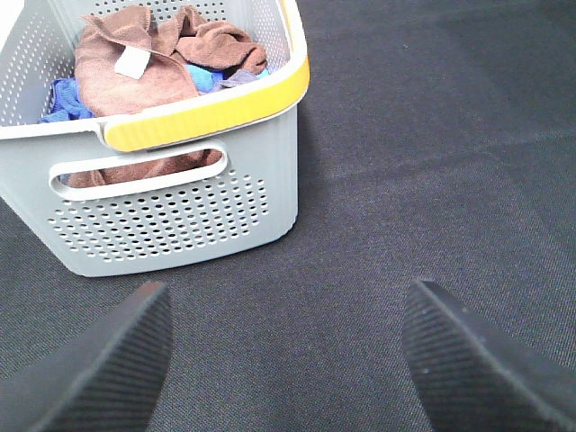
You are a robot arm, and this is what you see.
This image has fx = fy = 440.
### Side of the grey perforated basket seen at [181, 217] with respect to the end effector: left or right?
left

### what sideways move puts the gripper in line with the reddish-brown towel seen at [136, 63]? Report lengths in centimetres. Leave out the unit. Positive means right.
-15.0

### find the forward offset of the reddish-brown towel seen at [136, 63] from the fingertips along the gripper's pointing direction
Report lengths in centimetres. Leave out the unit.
38.4

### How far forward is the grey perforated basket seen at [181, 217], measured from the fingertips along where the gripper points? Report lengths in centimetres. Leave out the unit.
23.7

